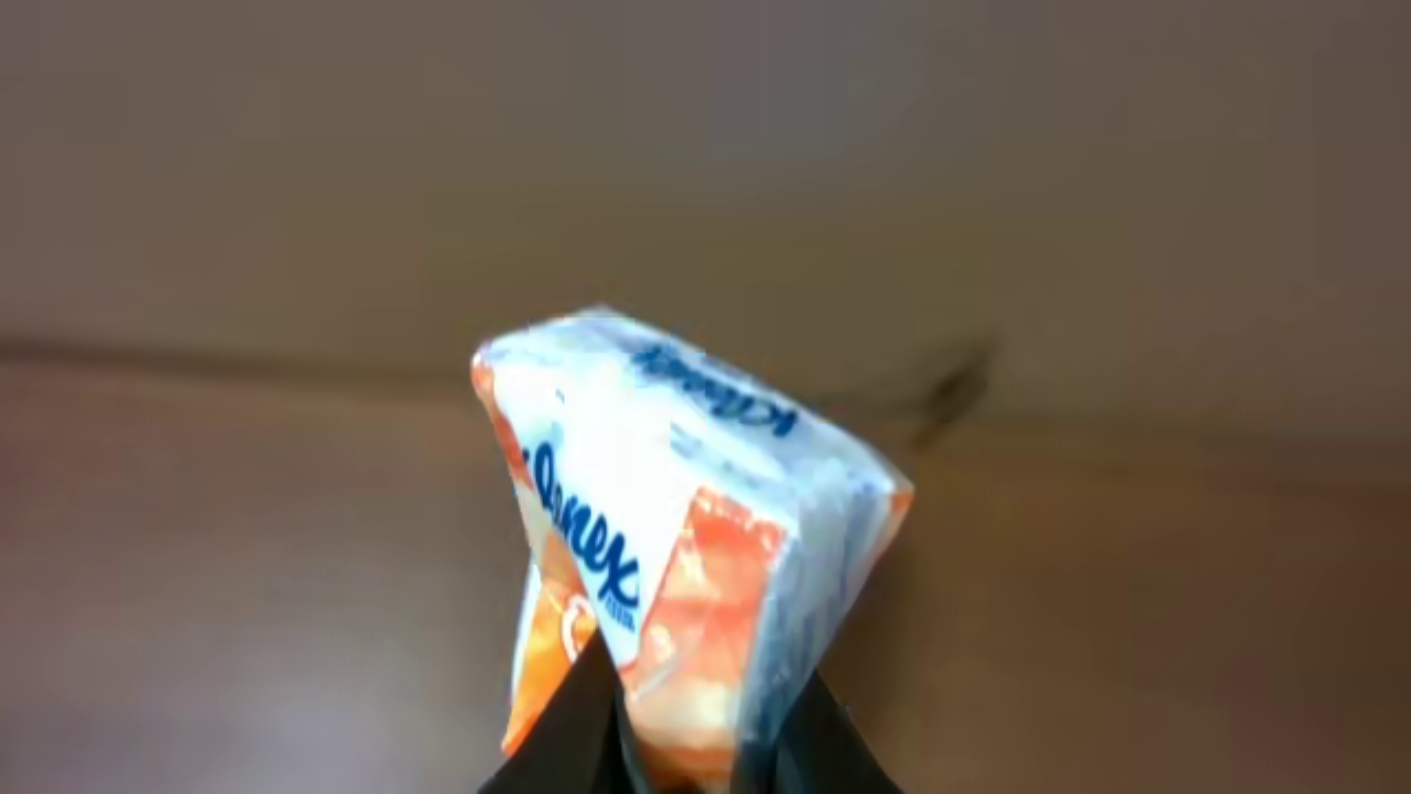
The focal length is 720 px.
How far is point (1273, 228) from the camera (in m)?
0.244
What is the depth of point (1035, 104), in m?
0.228
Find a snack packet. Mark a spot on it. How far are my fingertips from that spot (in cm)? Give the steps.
Where the fingertips would meet: at (697, 657), depth ≈ 9.5 cm
Snack packet: at (717, 510), depth ≈ 6.9 cm
Forward = object depth - fingertip depth = 6.9 - 9.5 = -2.6 cm
Right of the fingertips ≈ 0.2 cm
Down from the fingertips ≈ -2.4 cm
Total distance = √(forward² + right² + down²) = √((-2.6)² + 0.2² + (-2.4)²) = 3.5 cm
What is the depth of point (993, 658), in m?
0.268
